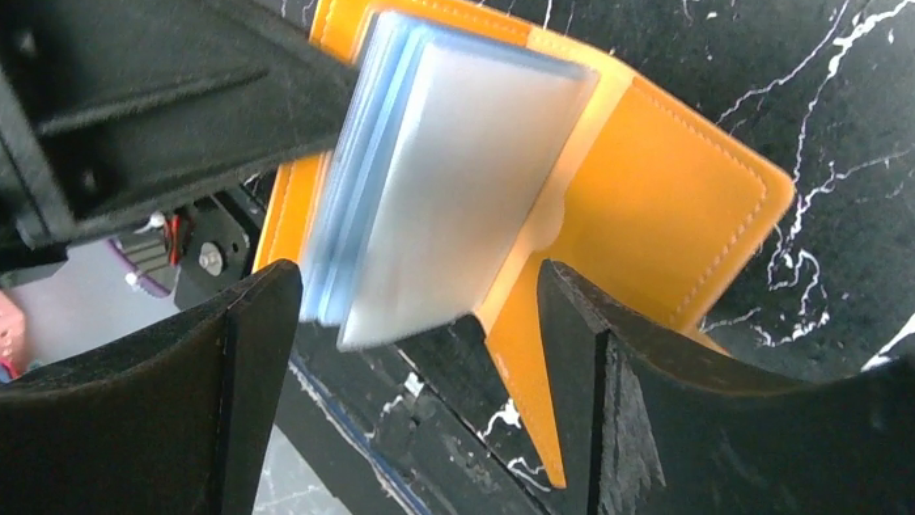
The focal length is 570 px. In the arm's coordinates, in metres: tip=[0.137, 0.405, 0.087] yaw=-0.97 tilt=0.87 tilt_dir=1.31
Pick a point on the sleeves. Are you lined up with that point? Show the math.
Sleeves: at (465, 174)
Going straight down, the gripper lands at: (458, 253)
Gap right in the image ≈ 0.006 m
Gap up in the image ≈ 0.024 m
Image right, in the arm's axes = (cos(yaw), sin(yaw)) = (cos(-0.97), sin(-0.97)) = (0.565, -0.825)
Image up, in the arm's axes = (-sin(yaw), cos(yaw)) = (0.825, 0.565)
Move = gap right · image right + gap up · image up = 0.006 · (0.565, -0.825) + 0.024 · (0.825, 0.565) = (0.023, 0.009) m
Target = tip + move = (0.137, 0.405) + (0.023, 0.009) = (0.160, 0.414) m
Length of the move = √(0.023² + 0.009²) = 0.025 m
Lined up (within 0.02 m)? 0.025 ≥ 0.02, so no
